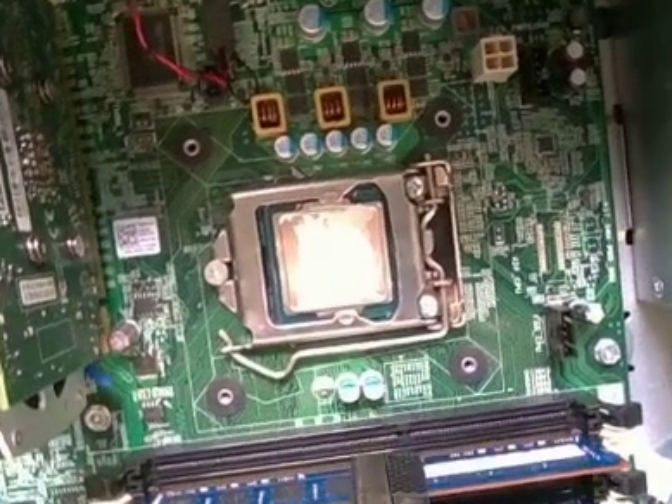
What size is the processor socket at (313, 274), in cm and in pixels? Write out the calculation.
Real size ≈ 7.2 cm
Edge pixels: (219, 290), (457, 252)
Apparent size = √((457 − 219)² + (290 − 252)²) = 241 px
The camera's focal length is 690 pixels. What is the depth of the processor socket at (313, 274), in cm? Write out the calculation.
Distance = focal length × real size ÷ apparent size = 690 × 7.2 ÷ 241 = 20.6 cm
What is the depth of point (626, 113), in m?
0.212
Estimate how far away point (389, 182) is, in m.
0.200
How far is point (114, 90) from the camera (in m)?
0.199
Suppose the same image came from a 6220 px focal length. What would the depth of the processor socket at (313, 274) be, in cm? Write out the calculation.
Distance = focal length × real size ÷ apparent size = 6220 × 7.2 ÷ 241 = 185.8 cm
